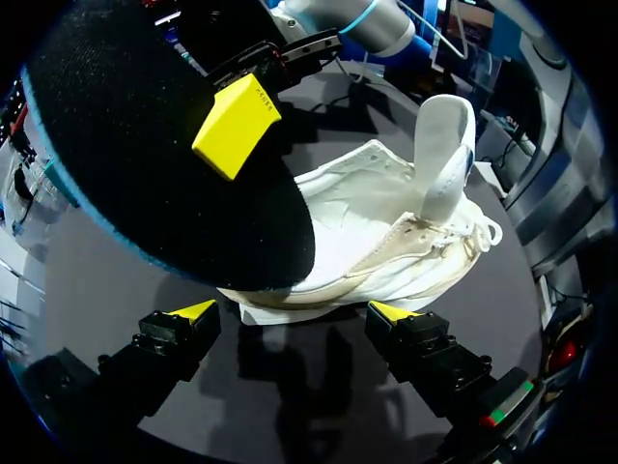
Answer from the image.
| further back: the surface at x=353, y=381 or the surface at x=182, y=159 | the surface at x=353, y=381 |
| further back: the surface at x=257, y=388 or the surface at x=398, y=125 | the surface at x=398, y=125 |
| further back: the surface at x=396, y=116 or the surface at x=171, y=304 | the surface at x=396, y=116 |
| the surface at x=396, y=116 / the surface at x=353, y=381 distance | 470 millimetres |
